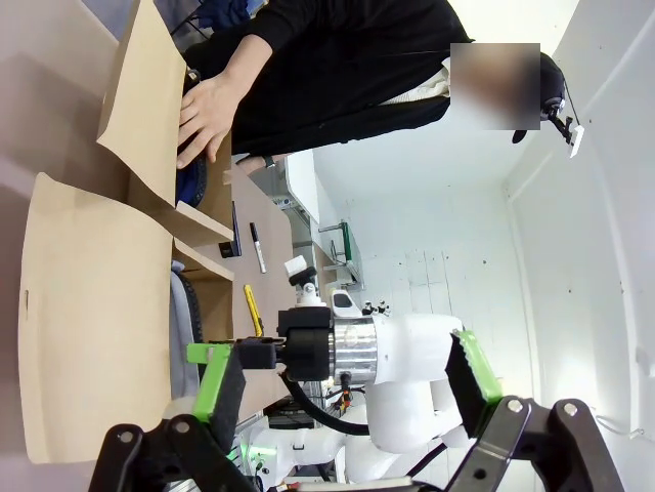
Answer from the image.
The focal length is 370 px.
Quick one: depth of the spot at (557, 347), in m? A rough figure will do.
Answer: 2.44 m
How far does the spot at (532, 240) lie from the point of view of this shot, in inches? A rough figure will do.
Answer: 114 in
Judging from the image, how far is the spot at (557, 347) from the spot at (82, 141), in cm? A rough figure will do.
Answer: 308 cm
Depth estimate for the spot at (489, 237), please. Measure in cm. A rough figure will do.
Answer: 330 cm
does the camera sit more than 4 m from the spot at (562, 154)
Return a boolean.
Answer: False
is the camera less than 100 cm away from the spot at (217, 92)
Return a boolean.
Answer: True
